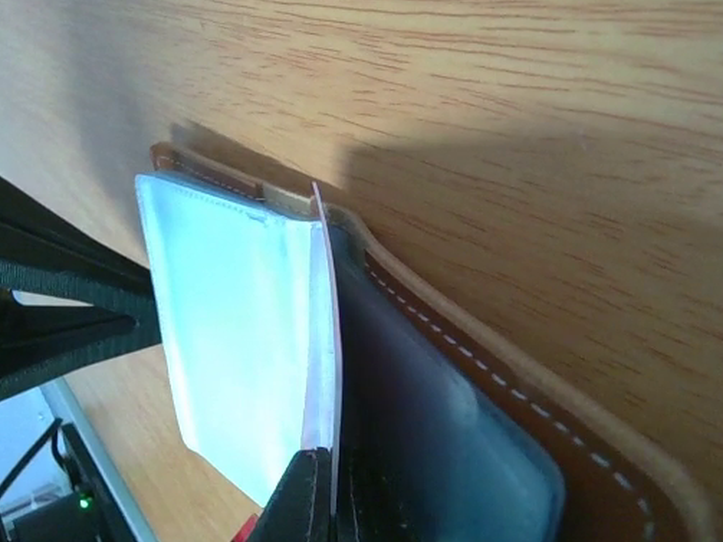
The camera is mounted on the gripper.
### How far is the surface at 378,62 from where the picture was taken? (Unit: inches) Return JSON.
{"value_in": 3.6}

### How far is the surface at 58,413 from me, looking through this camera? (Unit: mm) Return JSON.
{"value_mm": 532}

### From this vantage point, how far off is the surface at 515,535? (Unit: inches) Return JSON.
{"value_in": 3.4}

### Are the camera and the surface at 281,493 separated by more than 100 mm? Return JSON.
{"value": false}

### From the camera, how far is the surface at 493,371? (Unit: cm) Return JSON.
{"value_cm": 8.9}

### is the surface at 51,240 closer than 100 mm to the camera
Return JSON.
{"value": false}

